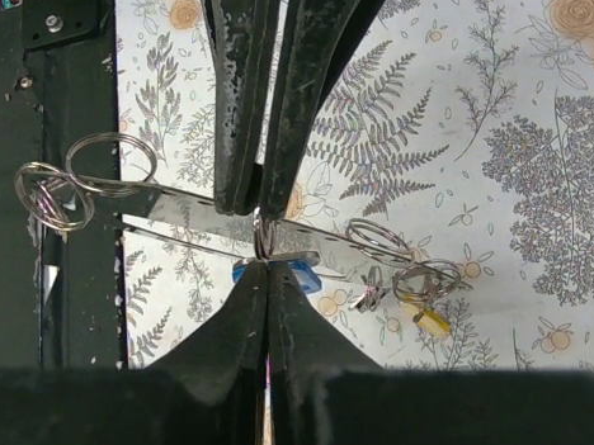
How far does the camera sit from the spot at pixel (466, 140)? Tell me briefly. 14.2 in.
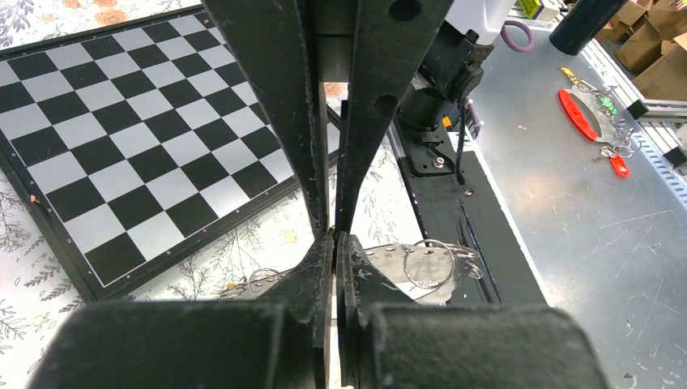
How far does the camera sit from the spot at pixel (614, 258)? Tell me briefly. 17.8 in.
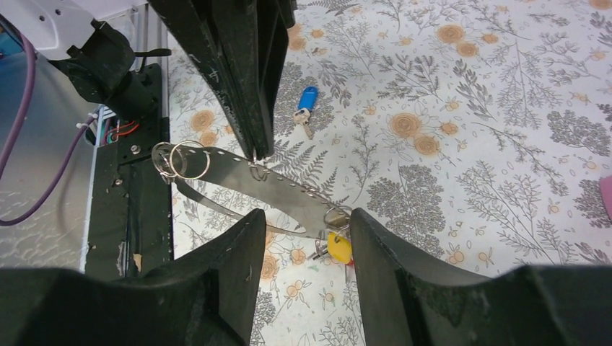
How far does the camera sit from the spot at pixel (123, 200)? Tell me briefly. 17.4 in.
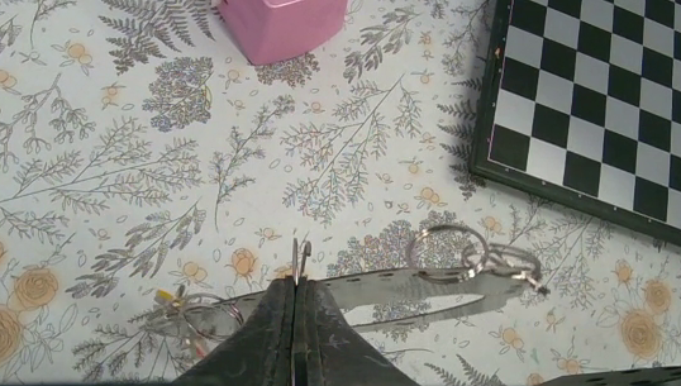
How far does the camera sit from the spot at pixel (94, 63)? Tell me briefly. 16.4 in.
